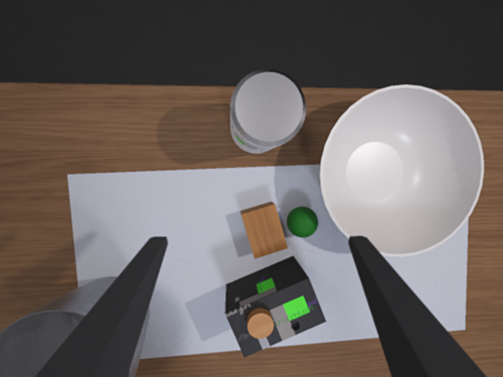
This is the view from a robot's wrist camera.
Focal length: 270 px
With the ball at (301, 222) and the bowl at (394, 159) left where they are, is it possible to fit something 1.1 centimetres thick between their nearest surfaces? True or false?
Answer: True.
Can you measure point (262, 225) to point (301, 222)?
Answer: 4.8 centimetres.
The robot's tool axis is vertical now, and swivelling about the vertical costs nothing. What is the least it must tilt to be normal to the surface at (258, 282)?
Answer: 90 degrees.
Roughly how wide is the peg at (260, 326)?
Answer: 2.8 centimetres.
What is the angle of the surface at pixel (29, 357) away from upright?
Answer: 8 degrees.
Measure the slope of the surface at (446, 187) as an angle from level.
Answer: 55 degrees.
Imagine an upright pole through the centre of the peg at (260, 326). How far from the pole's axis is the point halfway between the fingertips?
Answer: 14.0 centimetres.
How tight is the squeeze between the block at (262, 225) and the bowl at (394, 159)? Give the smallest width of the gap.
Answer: 5.8 centimetres.
